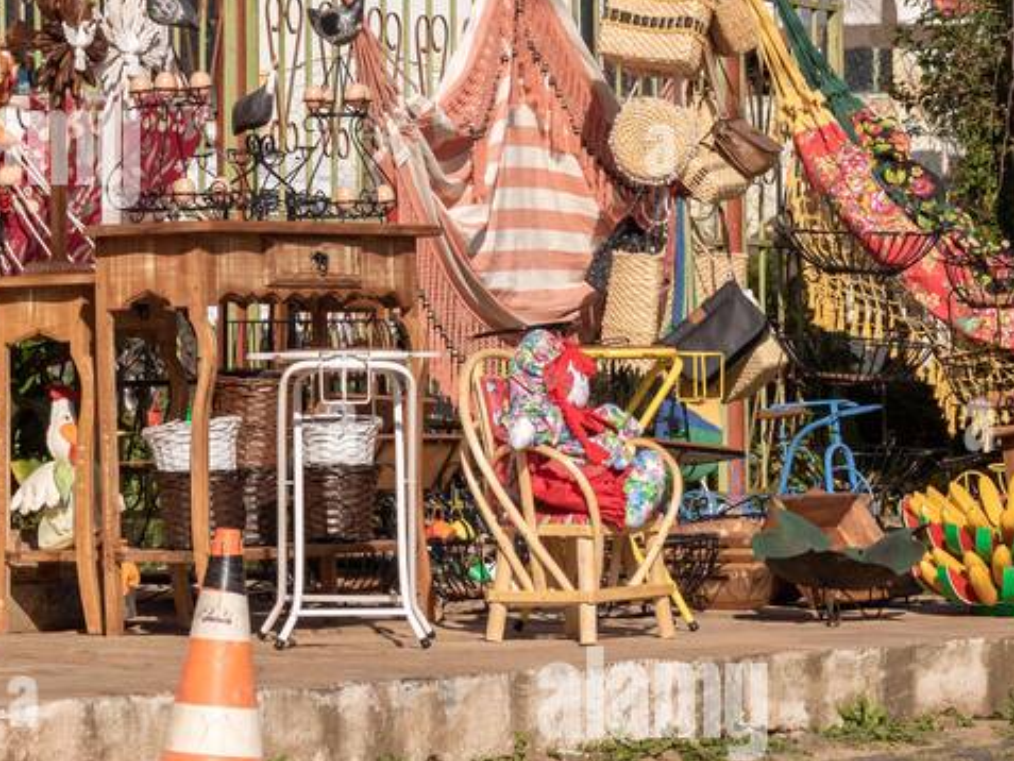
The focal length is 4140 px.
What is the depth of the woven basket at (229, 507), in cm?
1228.1
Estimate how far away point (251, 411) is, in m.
12.258
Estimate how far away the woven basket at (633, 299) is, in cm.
1444.5
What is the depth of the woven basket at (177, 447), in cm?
1220.3
